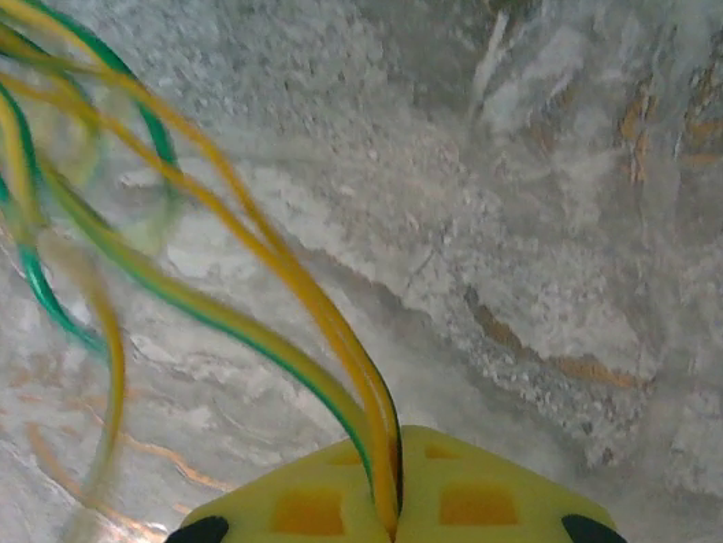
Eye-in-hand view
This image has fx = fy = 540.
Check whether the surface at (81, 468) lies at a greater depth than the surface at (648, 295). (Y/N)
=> Y
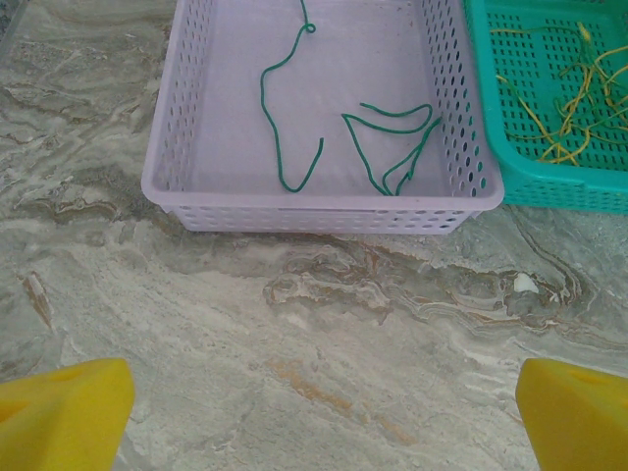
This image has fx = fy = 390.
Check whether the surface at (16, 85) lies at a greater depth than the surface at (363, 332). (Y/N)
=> Y
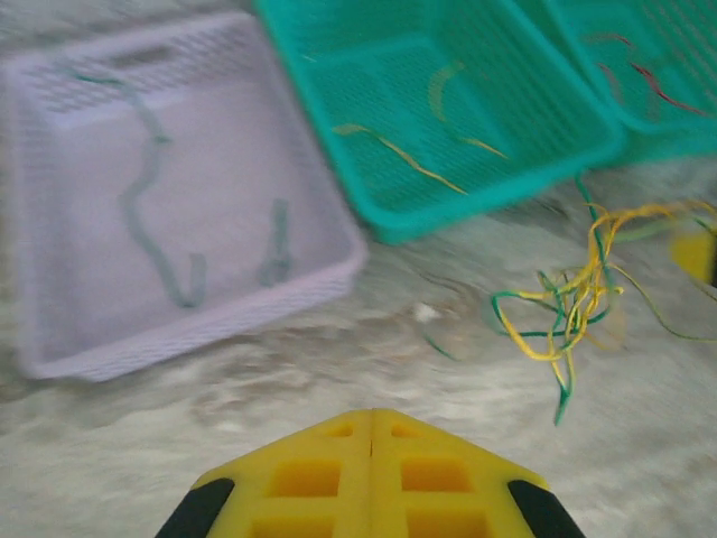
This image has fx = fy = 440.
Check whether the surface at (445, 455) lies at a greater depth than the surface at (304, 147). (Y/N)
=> N
